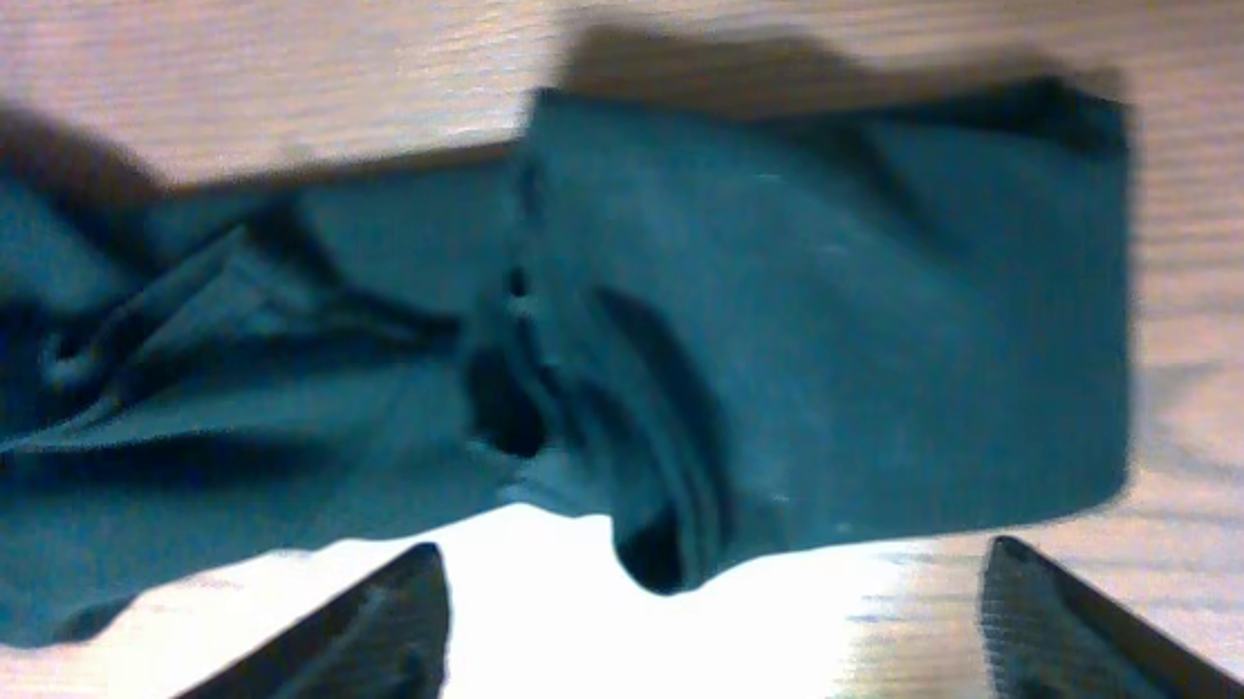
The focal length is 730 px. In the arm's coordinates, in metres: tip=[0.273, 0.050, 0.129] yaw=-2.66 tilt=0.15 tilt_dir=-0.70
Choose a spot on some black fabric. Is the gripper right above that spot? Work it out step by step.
Black fabric: pixel (745, 334)
Where the gripper would land: (735, 349)
Error right in the image: about 0.003 m
Error up in the image: about 0.004 m
Image right, in the arm's axes = (cos(yaw), sin(yaw)) = (cos(-2.66), sin(-2.66)) = (-0.886, -0.463)
Image up, in the arm's axes = (-sin(yaw), cos(yaw)) = (0.463, -0.886)
Move = error right * image right + error up * image up = 0.003 * (-0.886, -0.463) + 0.004 * (0.463, -0.886) = (-0.001, -0.005) m
Target = tip + move = (0.273, 0.050) + (-0.001, -0.005) = (0.272, 0.045) m
Length of the move = sqrt((-0.001)^2 + (-0.005)^2) = 0.005 m
Lined up (within 0.02 m)? 0.005 < 0.02, so yes
